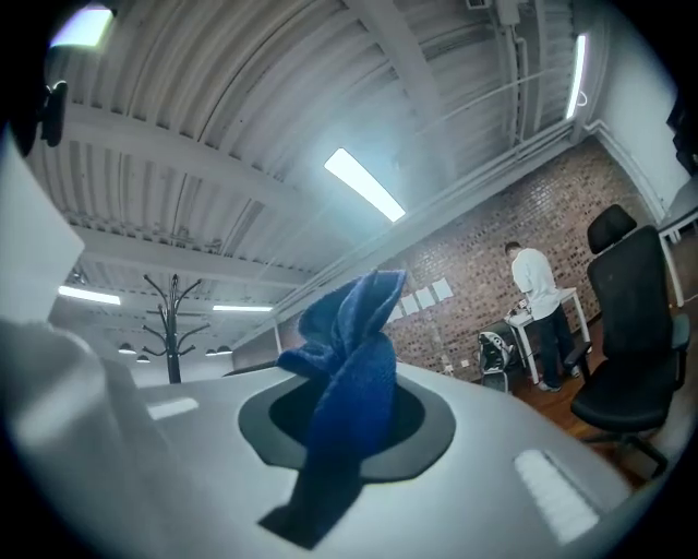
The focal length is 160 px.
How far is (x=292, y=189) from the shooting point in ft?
5.593

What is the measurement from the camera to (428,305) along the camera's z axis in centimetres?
230.7

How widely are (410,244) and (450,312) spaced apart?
122.2cm

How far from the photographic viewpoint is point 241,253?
7.828 feet

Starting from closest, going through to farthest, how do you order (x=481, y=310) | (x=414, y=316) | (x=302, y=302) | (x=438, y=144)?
(x=438, y=144), (x=481, y=310), (x=414, y=316), (x=302, y=302)

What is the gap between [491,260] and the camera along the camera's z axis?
1.850 metres

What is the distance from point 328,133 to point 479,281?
251.6 centimetres

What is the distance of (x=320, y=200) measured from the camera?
199.1 centimetres

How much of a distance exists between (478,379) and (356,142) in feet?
10.701

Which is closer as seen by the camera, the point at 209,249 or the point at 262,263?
the point at 209,249

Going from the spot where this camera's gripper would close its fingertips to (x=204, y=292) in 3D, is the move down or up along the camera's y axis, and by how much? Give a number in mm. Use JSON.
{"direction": "down", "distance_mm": 252}

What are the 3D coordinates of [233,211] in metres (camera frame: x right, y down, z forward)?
(-1.422, -0.812, 1.678)

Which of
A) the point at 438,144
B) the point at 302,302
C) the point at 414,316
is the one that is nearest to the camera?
the point at 438,144

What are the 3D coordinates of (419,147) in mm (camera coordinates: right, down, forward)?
(822, -1561, 1591)

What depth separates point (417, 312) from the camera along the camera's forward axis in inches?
94.02

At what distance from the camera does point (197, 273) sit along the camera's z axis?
6.156ft

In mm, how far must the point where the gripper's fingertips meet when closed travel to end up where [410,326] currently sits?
2585

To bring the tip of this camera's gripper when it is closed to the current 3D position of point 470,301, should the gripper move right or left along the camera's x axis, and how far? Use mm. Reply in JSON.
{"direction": "right", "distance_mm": 1656}

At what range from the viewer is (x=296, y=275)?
10.971 ft

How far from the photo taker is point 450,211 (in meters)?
2.199

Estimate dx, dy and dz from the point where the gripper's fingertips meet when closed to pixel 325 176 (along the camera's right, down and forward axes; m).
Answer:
(-0.282, -1.214, 1.590)

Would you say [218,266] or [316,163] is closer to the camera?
[316,163]

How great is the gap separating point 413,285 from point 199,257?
3301 mm

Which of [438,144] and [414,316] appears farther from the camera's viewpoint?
[414,316]

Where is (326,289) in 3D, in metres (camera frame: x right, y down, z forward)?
(-0.519, 0.257, 3.495)

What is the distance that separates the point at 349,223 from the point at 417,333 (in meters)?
1.992

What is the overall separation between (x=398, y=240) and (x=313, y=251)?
1541 millimetres
